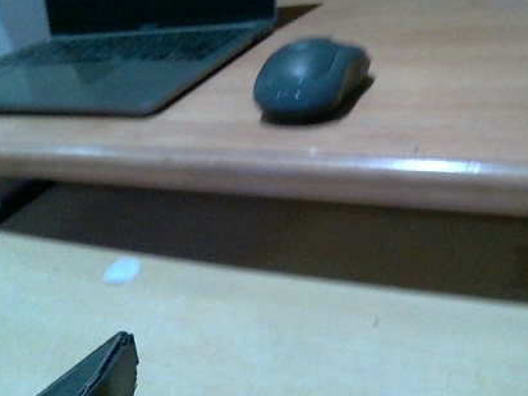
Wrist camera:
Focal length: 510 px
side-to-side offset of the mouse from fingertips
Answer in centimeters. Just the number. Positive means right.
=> -0.1
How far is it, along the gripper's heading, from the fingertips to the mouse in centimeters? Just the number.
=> 23.3
